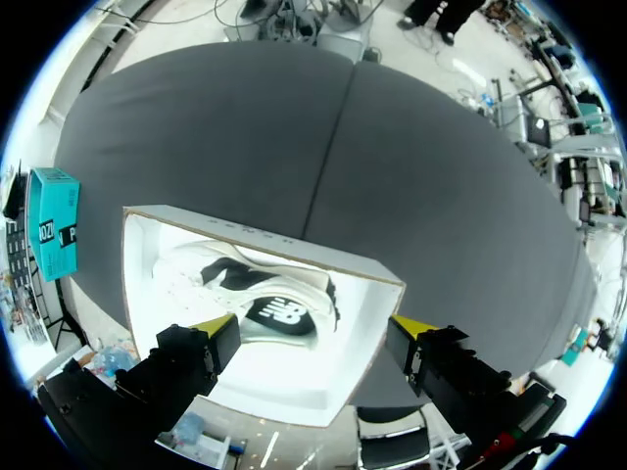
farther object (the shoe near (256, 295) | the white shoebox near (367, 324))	The white shoebox.
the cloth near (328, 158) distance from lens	11.2 in.
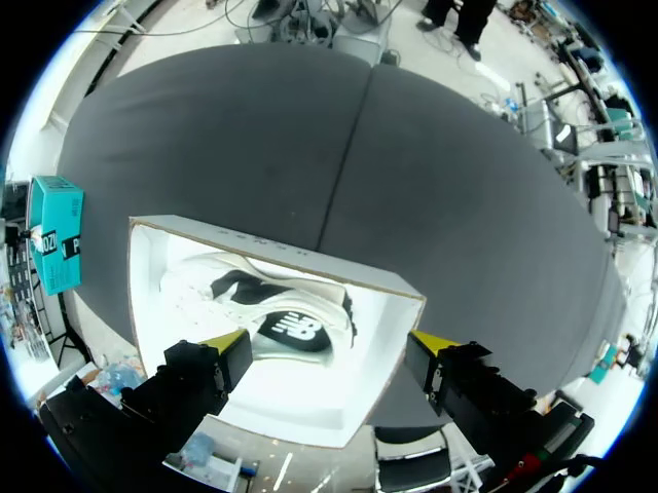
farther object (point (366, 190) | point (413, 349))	Point (366, 190).
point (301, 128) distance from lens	10.8 in.
